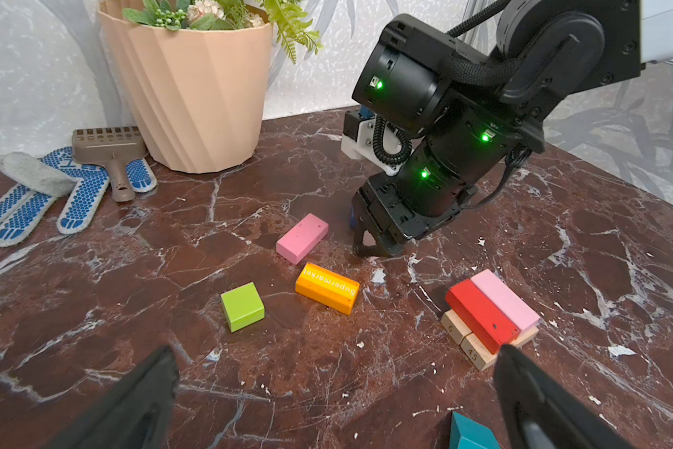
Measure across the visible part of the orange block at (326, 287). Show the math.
Real span ≈ 5.9 cm
Endpoints: (298, 276), (355, 299)
Span in the image = √((355 - 298)² + (299 - 276)²) = 61 px
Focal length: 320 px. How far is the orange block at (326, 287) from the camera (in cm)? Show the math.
Distance = focal length · real span / span in the image = 320 · 5.9 / 61 = 31.0 cm
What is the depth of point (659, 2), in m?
0.173
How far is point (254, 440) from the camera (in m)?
0.225
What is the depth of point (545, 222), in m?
0.472
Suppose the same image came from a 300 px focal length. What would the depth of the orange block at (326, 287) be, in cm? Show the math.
Distance = focal length · real span / span in the image = 300 · 5.9 / 61 = 29.0 cm
